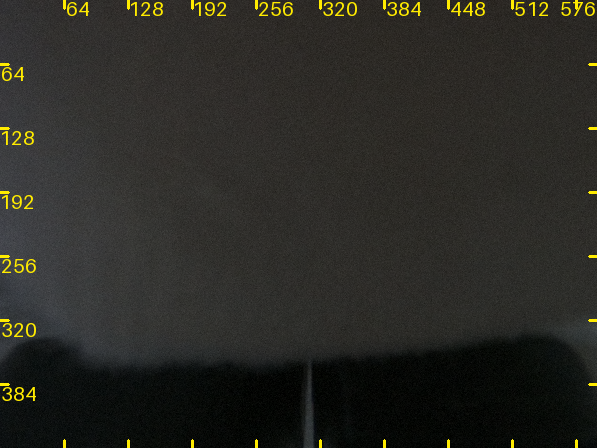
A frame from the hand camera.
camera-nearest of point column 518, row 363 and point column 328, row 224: point column 518, row 363
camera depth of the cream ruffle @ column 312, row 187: 0.144 m
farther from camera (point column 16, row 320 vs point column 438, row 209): point column 16, row 320
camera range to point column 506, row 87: 0.128 m
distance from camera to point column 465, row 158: 0.136 m
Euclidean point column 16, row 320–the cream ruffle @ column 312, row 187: 0.137 m
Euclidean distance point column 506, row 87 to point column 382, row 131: 0.042 m
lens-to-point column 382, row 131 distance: 0.136 m
